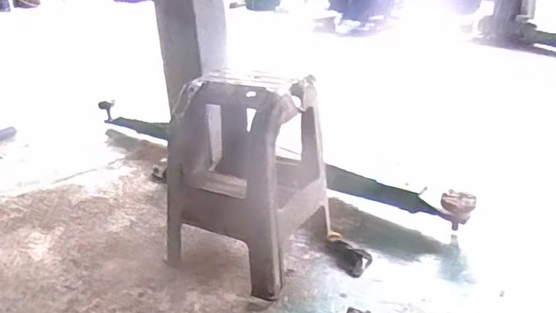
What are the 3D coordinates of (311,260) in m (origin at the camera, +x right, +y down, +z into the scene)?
(0.105, 0.339, 1.770)

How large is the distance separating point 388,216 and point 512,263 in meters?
0.41

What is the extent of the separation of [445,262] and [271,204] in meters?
0.67

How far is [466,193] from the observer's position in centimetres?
184.6

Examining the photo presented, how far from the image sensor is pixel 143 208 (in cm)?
207.2

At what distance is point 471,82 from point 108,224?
54.92 inches

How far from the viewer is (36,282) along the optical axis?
170.1cm

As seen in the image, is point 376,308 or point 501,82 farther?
point 501,82

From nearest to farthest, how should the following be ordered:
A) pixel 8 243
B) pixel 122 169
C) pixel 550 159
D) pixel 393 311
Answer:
pixel 393 311 < pixel 550 159 < pixel 8 243 < pixel 122 169

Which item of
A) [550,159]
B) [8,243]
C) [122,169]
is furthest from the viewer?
[122,169]

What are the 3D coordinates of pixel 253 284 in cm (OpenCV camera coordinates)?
(-7.5, 36.7, 153.8)

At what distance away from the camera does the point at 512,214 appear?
1.75 meters

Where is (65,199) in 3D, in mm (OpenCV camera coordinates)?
(-925, 187, 2212)

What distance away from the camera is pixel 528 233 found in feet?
5.69

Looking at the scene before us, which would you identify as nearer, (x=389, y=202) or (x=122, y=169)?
(x=389, y=202)

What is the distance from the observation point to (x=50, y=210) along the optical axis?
211.8cm

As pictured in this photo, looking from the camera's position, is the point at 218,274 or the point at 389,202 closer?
the point at 218,274

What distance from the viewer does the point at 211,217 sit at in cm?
167.7

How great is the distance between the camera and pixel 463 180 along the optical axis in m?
1.84

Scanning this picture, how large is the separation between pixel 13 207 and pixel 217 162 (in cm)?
91.8

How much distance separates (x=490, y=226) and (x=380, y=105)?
53.5 centimetres

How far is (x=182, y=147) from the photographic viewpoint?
5.484 ft

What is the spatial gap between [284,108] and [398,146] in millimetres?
600
